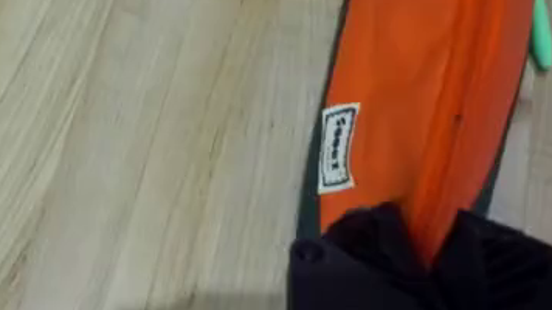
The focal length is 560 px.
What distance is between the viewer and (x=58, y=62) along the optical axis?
0.310 metres

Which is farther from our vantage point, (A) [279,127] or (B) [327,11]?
(B) [327,11]

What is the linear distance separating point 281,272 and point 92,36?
0.547ft

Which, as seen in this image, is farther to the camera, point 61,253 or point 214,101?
point 214,101

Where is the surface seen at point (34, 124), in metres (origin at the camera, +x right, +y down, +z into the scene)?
(-0.126, -0.016, 0.297)

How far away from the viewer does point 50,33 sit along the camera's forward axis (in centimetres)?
31.7

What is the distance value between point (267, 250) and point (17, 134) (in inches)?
5.74

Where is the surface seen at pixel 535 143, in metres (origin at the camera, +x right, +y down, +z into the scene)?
(0.125, -0.006, 0.272)

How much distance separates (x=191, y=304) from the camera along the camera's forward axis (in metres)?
0.258

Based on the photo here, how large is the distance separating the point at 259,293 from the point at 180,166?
7.5cm

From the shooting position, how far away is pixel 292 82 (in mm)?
294

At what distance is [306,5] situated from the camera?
309 mm

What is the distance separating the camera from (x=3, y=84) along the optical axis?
0.308m

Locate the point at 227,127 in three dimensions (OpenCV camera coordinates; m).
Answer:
(-0.025, -0.014, 0.288)

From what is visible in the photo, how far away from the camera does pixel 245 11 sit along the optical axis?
1.021 ft

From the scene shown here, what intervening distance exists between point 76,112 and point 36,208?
5.4 cm

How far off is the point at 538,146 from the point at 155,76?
19.6 cm

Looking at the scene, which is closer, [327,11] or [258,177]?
[258,177]

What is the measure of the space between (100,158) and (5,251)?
63 mm

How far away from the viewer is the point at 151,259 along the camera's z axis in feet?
0.877

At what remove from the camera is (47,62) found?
0.310 m
